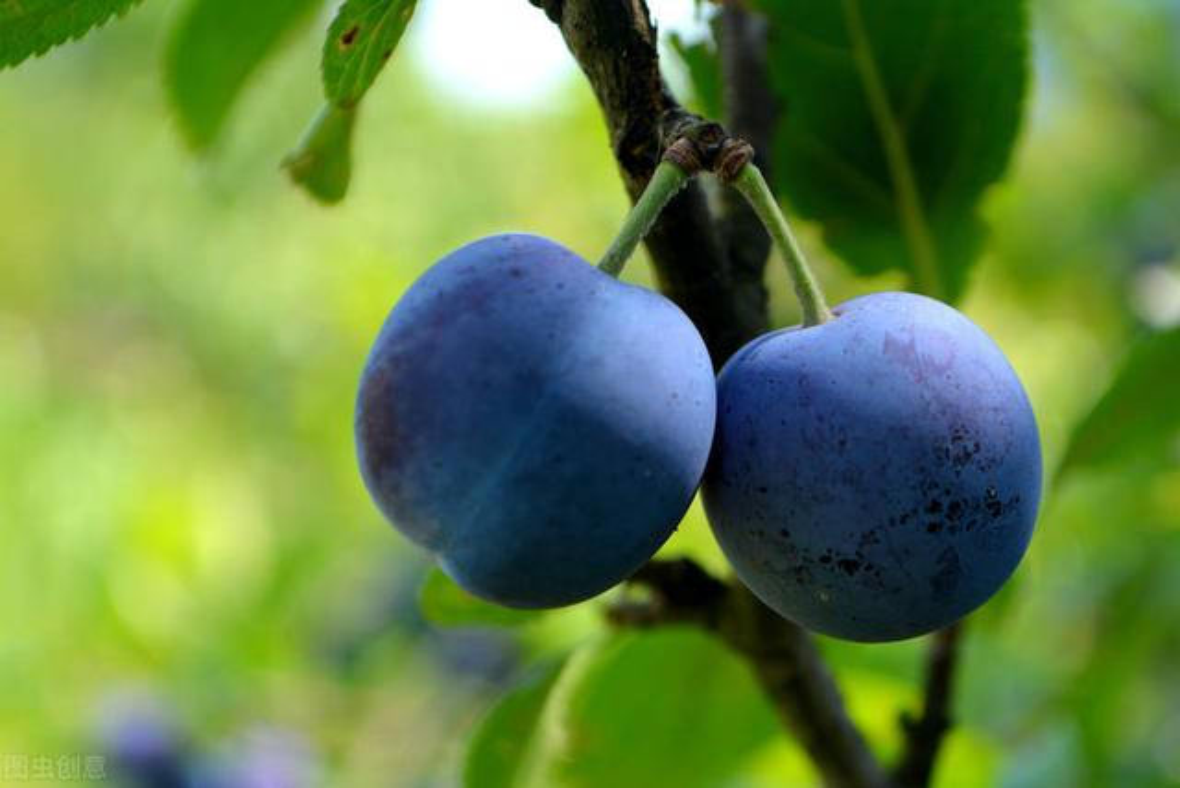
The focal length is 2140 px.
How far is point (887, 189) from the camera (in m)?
0.309
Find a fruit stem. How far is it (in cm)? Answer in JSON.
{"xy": [784, 244], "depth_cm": 22.3}
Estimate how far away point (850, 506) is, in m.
0.211
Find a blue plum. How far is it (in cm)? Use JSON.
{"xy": [533, 419], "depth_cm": 20.3}
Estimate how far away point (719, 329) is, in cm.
24.7
